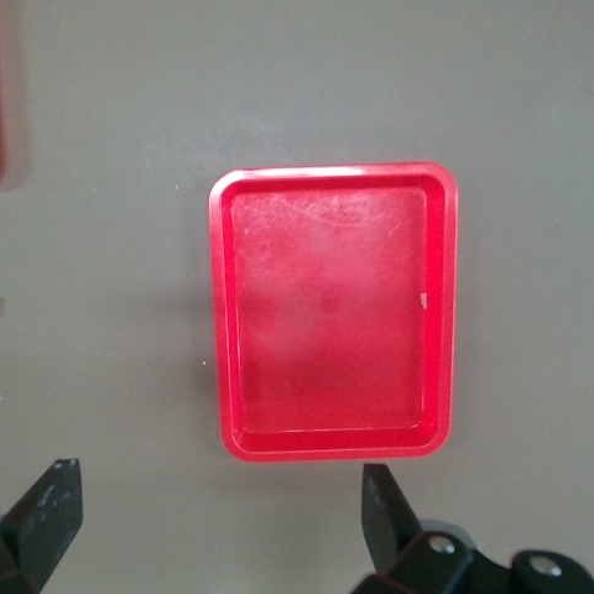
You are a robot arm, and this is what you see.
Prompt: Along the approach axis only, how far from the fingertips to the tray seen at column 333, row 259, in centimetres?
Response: 39.0 cm.

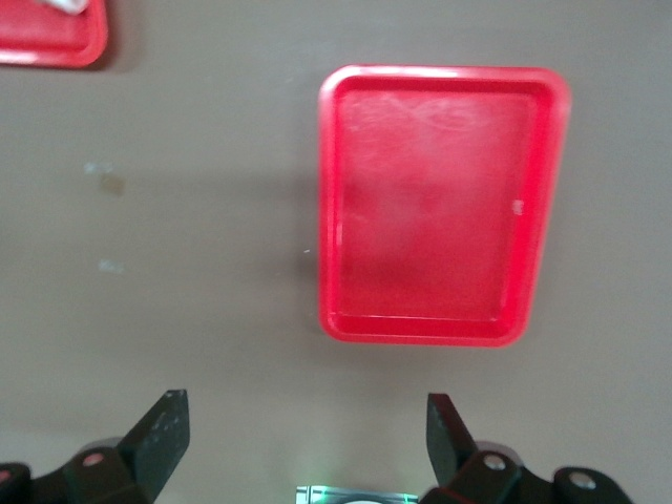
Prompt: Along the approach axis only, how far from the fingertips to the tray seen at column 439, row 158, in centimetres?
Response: 33.1 cm.

